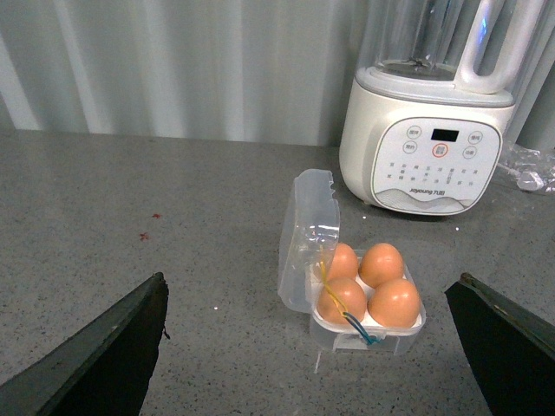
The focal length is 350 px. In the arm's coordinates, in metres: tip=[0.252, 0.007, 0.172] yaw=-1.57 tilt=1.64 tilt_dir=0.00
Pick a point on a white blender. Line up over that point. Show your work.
White blender: pixel (428, 117)
Spot straight below the gripper: below the image
Gap right in the image ≈ 0.171 m
Gap up in the image ≈ 0.330 m
Image right, in the arm's axes = (cos(yaw), sin(yaw)) = (cos(-1.57), sin(-1.57)) = (0.001, -1.000)
Image up, in the arm's axes = (-sin(yaw), cos(yaw)) = (1.000, 0.001)
Move = gap right × image right + gap up × image up = 0.171 × (0.001, -1.000) + 0.330 × (1.000, 0.001) = (0.330, -0.171) m
New position = tip + move = (0.252, 0.007) + (0.330, -0.171) = (0.582, -0.164) m
Distance to move = √(0.330² + (-0.171)²) = 0.372 m
Lined up to begin with (within 0.02 m)? 0.372 ≥ 0.02, so no
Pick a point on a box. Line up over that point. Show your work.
Box: pixel (309, 240)
Spot straight below the gripper: below the image
Gap right in the image ≈ 0.016 m
Gap up in the image ≈ 0.132 m
Image right, in the arm's axes = (cos(yaw), sin(yaw)) = (cos(-1.57), sin(-1.57)) = (0.001, -1.000)
Image up, in the arm's axes = (-sin(yaw), cos(yaw)) = (1.000, 0.001)
Move = gap right × image right + gap up × image up = 0.016 × (0.001, -1.000) + 0.132 × (1.000, 0.001) = (0.132, -0.016) m
New position = tip + move = (0.252, 0.007) + (0.132, -0.016) = (0.384, -0.009) m
Distance to move = √(0.132² + (-0.016)²) = 0.133 m
Lined up to begin with (within 0.02 m)? 0.133 ≥ 0.02, so no
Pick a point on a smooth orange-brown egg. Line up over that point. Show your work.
Smooth orange-brown egg: pixel (345, 288)
Spot straight below the gripper: below the image
Gap right in the image ≈ 0.052 m
Gap up in the image ≈ 0.149 m
Image right, in the arm's axes = (cos(yaw), sin(yaw)) = (cos(-1.57), sin(-1.57)) = (0.001, -1.000)
Image up, in the arm's axes = (-sin(yaw), cos(yaw)) = (1.000, 0.001)
Move = gap right × image right + gap up × image up = 0.052 × (0.001, -1.000) + 0.149 × (1.000, 0.001) = (0.149, -0.052) m
New position = tip + move = (0.252, 0.007) + (0.149, -0.052) = (0.401, -0.045) m
Distance to move = √(0.149² + (-0.052)²) = 0.158 m
Lined up to begin with (within 0.02 m)? 0.158 ≥ 0.02, so no
